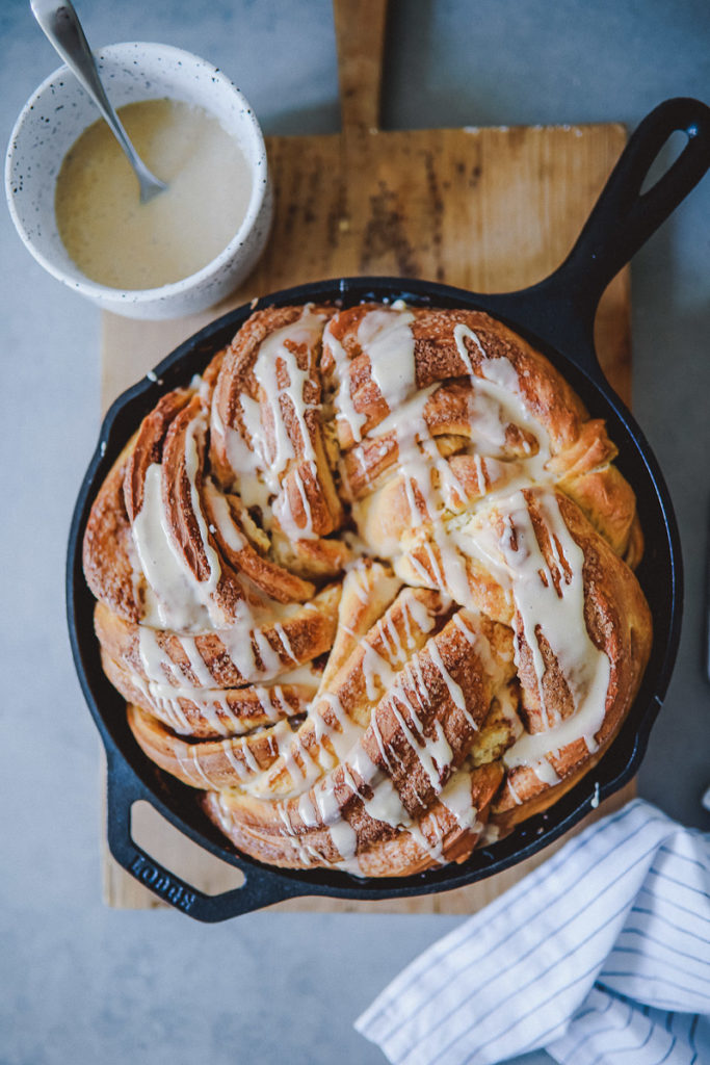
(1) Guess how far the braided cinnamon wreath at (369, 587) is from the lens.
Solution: The braided cinnamon wreath at (369, 587) appears at a camera distance of 60.2 cm.
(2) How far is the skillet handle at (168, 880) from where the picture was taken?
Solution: In this image, the depth of the skillet handle at (168, 880) is roughly 64.3 cm.
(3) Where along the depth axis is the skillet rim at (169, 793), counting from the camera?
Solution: From the viewpoint of this photo, the skillet rim at (169, 793) is 65.6 cm away.
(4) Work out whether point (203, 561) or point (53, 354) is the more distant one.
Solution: In this photo, of point (203, 561) and point (53, 354), the more distant one is point (53, 354).
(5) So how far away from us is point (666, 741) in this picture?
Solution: From where the picture was taken, point (666, 741) is about 72.7 cm away.
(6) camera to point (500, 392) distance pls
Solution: From where the picture was taken, point (500, 392) is about 60.1 cm away.
